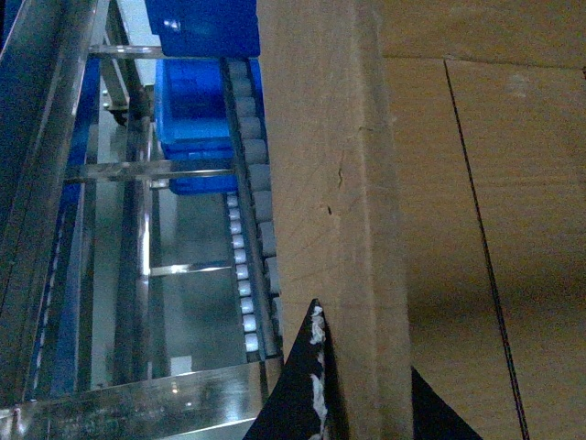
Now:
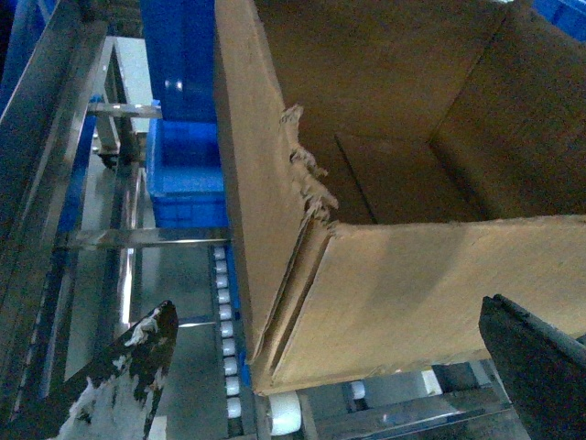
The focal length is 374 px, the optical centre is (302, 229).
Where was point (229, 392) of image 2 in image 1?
[246, 329]
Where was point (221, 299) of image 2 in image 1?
[235, 244]
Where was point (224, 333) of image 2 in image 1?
[240, 275]
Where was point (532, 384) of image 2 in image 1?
on the gripper
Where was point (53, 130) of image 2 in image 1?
[58, 69]
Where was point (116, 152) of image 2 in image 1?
[126, 107]
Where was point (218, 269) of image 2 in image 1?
[231, 216]
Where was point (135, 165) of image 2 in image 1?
[145, 120]
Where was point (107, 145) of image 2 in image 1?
[117, 100]
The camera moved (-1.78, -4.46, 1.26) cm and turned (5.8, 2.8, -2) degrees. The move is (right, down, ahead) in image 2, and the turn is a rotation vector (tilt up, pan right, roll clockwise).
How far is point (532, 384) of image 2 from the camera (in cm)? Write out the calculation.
In image 1: it moves with the camera, so can't triangulate
Estimated depth ≈ 8.3 cm
